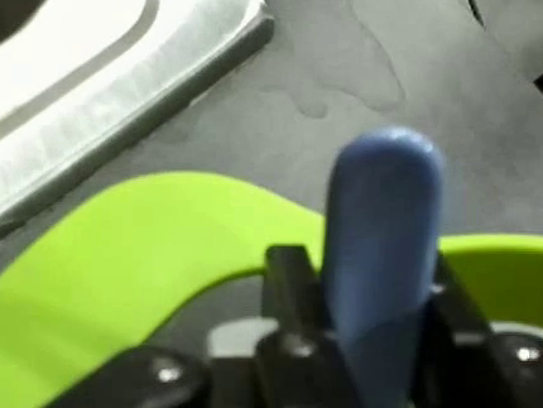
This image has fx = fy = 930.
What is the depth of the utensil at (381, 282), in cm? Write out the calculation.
Physical size ≈ 1.8 cm
Opposite edges: (323, 278), (434, 286)
Size in pixels = sqrt((434 - 323)^2 + (286 - 278)^2) = 111 px
Distance = focal length * physical size / size in pixels = 930 * 1.8 / 111 = 15.1 cm
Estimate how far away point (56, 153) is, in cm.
25.4
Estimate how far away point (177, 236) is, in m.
0.197
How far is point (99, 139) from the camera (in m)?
0.259
